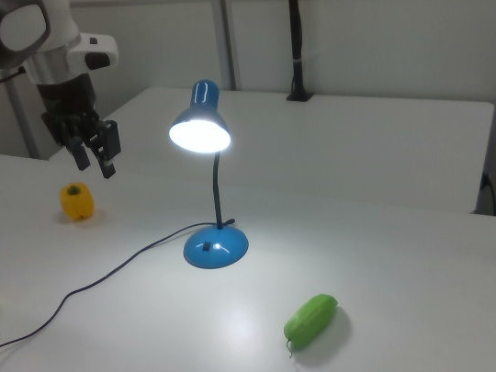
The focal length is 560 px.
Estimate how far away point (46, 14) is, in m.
0.712
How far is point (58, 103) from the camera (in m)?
0.795
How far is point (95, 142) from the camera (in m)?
0.853
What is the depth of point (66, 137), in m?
0.870
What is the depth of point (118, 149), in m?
0.859
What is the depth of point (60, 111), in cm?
80.3
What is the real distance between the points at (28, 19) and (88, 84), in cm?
15.3
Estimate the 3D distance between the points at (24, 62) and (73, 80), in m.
0.073
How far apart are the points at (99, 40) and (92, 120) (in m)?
0.116
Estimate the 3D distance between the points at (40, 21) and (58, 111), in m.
0.147
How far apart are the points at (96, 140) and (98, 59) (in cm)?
13.4
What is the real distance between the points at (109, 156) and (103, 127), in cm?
5.1
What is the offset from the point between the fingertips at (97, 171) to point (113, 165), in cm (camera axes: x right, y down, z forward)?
3.2, -0.7, -3.0
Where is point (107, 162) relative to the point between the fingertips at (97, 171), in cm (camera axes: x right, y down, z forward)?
2.5, -1.1, -4.5
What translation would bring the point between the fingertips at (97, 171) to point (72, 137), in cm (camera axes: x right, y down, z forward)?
-3.2, -5.1, -3.4
